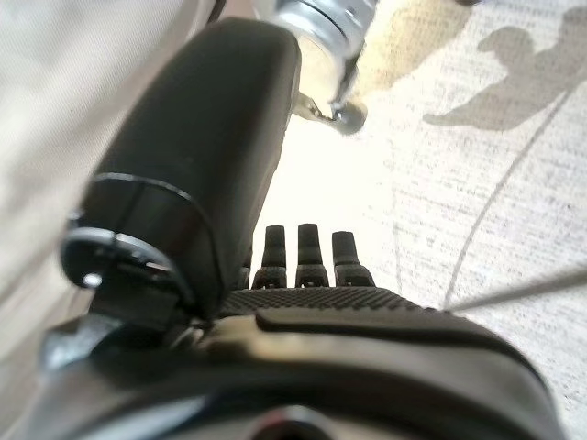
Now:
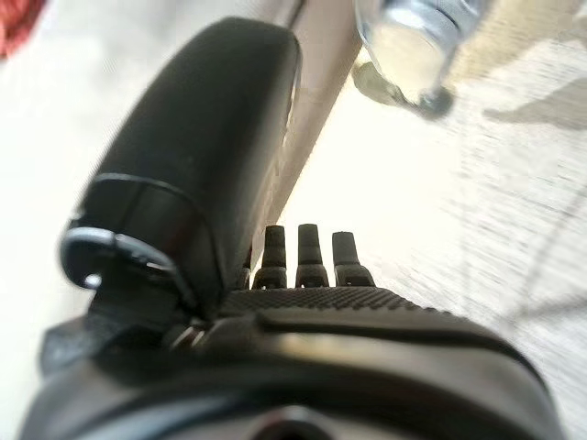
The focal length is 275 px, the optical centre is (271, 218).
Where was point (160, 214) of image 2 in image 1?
on the gripper
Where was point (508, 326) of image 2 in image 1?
hidden
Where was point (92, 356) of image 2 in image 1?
on the gripper
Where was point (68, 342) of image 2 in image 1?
on the gripper
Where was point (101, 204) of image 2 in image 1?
on the gripper
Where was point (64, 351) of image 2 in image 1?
on the gripper
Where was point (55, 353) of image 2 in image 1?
on the gripper
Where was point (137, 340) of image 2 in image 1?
on the gripper
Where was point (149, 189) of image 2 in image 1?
on the gripper
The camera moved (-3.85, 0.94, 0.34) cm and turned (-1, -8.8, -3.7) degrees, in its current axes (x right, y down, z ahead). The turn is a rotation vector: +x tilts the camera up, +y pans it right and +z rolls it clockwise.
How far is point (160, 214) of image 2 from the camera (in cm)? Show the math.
In image 1: it moves with the camera, so can't triangulate
Depth by eye ≈ 5.2 cm
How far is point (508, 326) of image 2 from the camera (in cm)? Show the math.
In image 1: hidden, so can't triangulate
Depth by eye ≈ 49.9 cm
